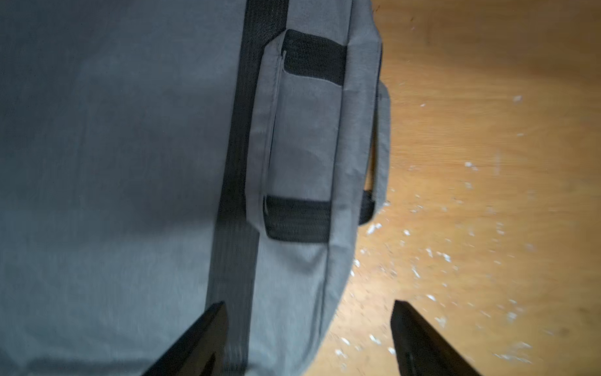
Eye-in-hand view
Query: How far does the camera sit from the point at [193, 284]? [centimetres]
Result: Approximately 16 centimetres
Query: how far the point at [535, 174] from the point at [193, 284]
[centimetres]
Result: Approximately 43 centimetres
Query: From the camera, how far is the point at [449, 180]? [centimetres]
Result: Approximately 28 centimetres
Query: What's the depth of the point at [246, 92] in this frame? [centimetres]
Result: Approximately 17 centimetres
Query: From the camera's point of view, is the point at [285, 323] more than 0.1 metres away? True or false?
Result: True
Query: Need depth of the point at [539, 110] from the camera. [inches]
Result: Approximately 12 inches
